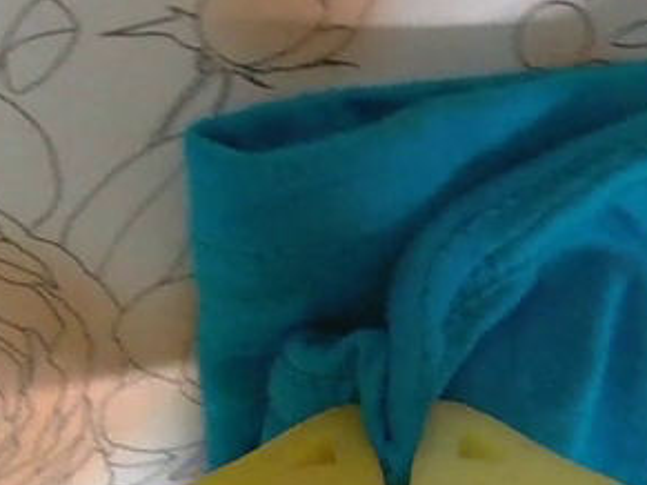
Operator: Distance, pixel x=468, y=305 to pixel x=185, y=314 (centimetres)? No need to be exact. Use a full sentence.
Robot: The straight-line distance between pixel x=468, y=305 and pixel x=185, y=314 is 3 centimetres.
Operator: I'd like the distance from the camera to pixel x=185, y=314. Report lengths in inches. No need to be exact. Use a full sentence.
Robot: The z-distance from the camera to pixel x=185, y=314 is 4 inches.
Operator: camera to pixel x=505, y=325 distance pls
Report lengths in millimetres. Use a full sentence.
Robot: Pixel x=505, y=325 appears at a camera distance of 104 millimetres.
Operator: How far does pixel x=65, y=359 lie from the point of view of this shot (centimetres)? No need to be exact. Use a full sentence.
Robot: The depth of pixel x=65, y=359 is 10 centimetres.
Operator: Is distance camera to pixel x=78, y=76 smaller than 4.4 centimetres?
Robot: no
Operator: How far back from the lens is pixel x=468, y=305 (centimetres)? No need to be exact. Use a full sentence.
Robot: Relative to the camera, pixel x=468, y=305 sits at a depth of 10 centimetres.
